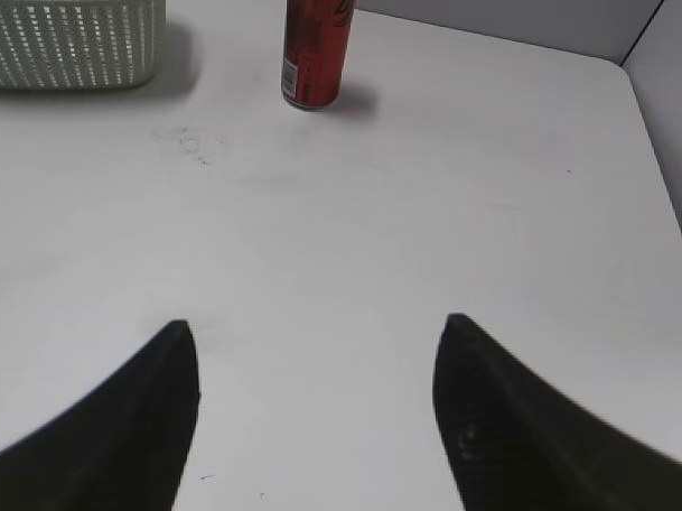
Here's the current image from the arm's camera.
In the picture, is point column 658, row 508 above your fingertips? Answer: no
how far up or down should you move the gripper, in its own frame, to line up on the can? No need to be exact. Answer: 2 in up
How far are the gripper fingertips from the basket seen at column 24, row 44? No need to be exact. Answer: 17 in
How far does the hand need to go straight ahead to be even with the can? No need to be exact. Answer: 15 in
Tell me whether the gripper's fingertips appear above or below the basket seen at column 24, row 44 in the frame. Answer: below
